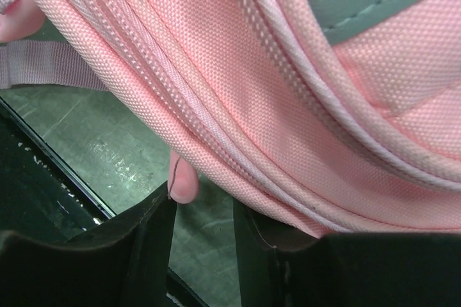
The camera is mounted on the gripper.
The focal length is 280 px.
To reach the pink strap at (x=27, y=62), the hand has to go left.
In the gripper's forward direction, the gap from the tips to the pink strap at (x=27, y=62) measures 0.059 meters.
